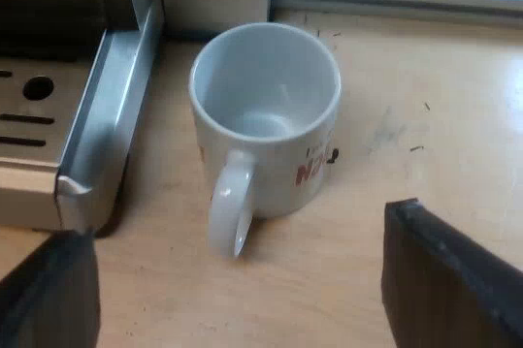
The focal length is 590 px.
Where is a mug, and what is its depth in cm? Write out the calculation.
Pixel: (265, 83)
Edges: (256, 23), (281, 215)
Apparent size = sqrt((281 - 256)^2 + (215 - 23)^2) = 194 px
Actual size: about 12.0 cm
Distance = focal length * actual size / apparent size = 590 * 12.0 / 194 = 36.5 cm
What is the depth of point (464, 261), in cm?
8.7
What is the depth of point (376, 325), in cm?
34.0
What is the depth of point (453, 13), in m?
0.448
